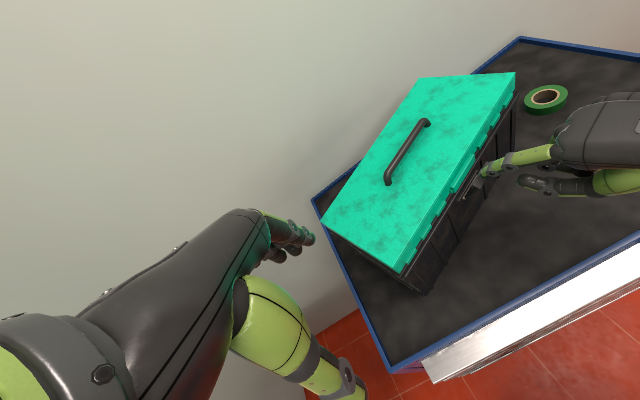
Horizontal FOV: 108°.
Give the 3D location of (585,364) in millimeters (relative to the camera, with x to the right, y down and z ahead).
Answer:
(995, 617, 872)

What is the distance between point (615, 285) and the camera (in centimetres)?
32.8

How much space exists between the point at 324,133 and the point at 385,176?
27.7 cm

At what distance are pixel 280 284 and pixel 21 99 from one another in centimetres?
85.1

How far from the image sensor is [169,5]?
35.6cm

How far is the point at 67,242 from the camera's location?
550 millimetres

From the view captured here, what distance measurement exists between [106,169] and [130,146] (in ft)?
0.247

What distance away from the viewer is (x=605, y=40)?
683mm

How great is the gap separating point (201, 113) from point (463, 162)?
1.563 feet

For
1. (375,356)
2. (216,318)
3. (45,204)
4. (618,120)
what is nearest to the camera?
(216,318)

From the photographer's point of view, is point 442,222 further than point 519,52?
No

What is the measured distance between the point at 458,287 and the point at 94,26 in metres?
0.706

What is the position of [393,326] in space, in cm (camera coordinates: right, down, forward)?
(13.5, 23.2, 42.7)

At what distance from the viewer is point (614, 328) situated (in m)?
0.875

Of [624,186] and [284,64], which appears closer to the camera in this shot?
[624,186]

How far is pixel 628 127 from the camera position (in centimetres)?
18.1

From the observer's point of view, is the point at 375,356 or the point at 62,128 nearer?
the point at 62,128

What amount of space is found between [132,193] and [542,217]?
804mm

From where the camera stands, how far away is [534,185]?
25.5cm

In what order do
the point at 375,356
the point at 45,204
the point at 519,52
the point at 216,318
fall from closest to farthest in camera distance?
the point at 216,318 < the point at 45,204 < the point at 519,52 < the point at 375,356

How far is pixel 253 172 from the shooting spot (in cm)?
59.0

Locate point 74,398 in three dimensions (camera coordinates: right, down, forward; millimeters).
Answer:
(-45, 37, 43)

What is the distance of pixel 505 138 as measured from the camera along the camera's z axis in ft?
1.317
